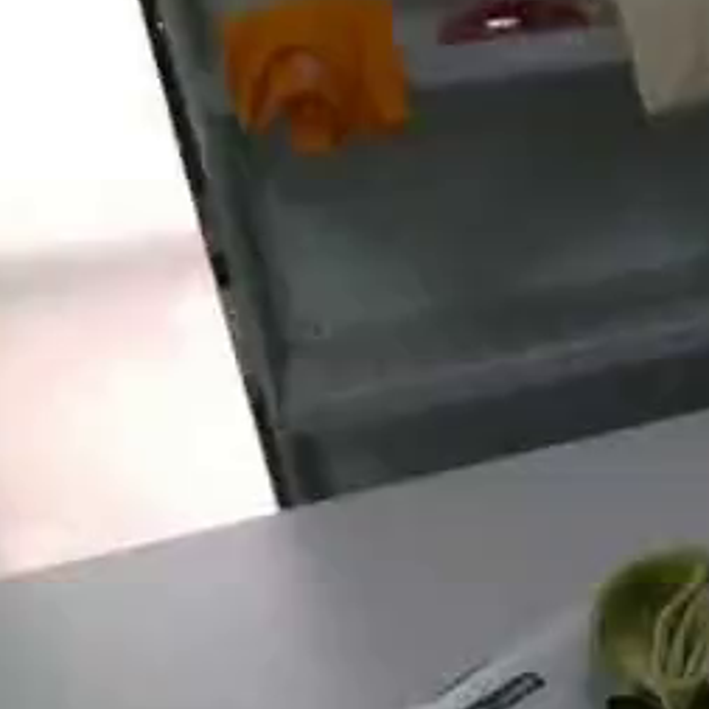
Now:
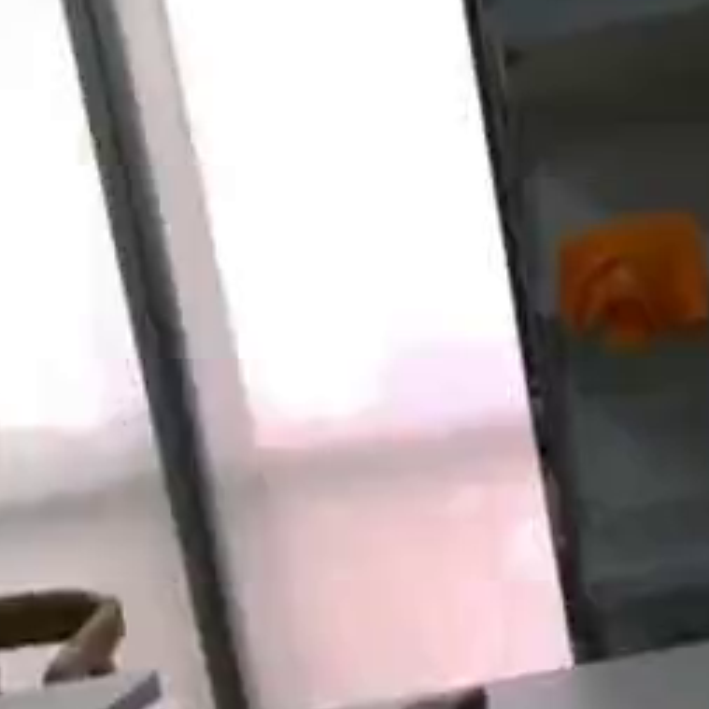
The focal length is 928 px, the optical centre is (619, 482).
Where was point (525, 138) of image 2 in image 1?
out of view
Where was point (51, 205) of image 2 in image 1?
out of view
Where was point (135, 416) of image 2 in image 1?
out of view
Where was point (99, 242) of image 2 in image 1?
out of view
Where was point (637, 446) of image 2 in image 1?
[347, 262]
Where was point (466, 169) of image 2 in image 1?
out of view
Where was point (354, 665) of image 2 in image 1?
[44, 511]
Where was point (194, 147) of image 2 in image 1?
out of view
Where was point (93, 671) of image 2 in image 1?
out of view
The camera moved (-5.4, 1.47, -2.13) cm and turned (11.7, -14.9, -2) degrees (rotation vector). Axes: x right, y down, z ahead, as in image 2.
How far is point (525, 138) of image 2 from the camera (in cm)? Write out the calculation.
Same point in image 1: out of view, so can't triangulate
Depth ≈ 146.8 cm
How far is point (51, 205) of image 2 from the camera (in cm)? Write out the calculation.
Same point in image 1: out of view, so can't triangulate
Depth ≈ 165.9 cm
